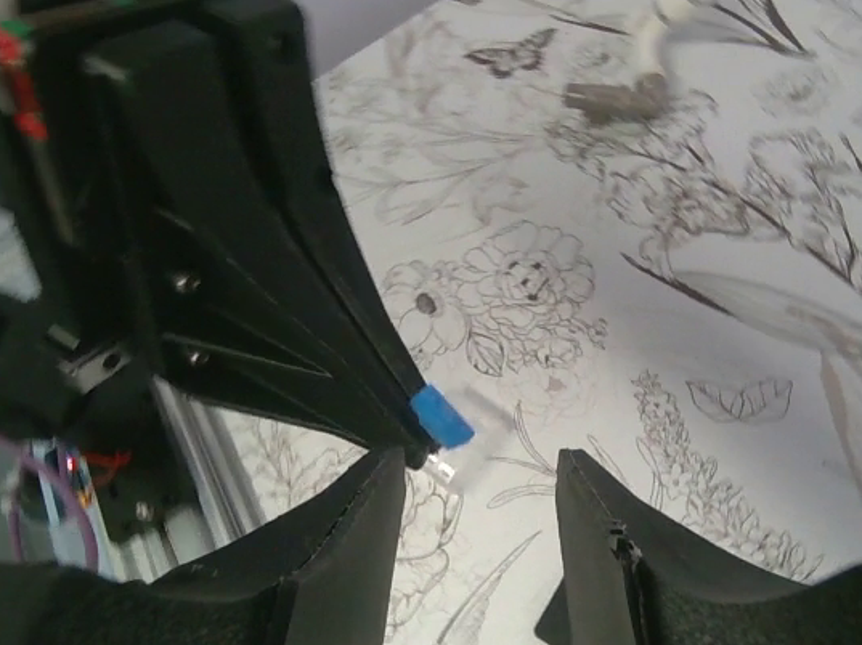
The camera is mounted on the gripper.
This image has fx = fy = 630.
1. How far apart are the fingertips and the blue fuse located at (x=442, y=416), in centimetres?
3.1 centimetres
